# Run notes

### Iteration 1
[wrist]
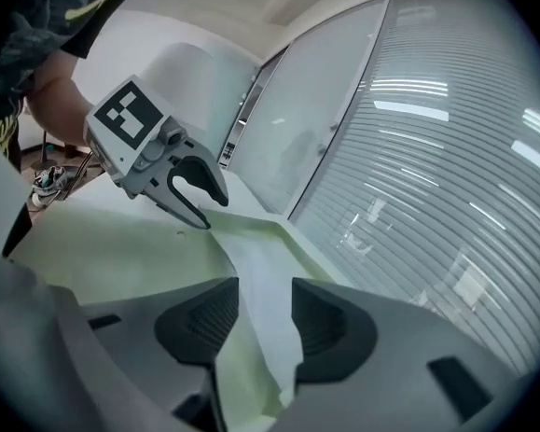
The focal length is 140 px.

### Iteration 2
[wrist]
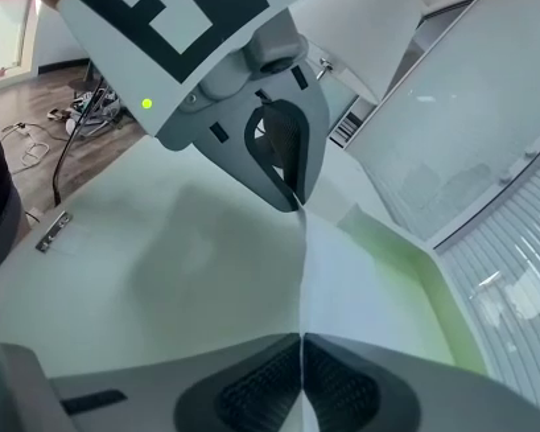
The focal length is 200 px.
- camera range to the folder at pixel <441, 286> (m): 0.242
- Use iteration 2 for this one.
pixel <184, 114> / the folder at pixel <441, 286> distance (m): 0.395
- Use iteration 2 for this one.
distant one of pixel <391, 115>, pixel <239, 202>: pixel <391, 115>
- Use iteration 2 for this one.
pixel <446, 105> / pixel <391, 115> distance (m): 0.330
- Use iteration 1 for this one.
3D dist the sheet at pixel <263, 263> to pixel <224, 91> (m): 1.940
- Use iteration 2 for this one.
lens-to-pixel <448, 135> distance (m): 0.453
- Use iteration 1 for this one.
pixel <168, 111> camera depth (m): 0.101
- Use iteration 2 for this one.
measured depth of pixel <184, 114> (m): 0.103
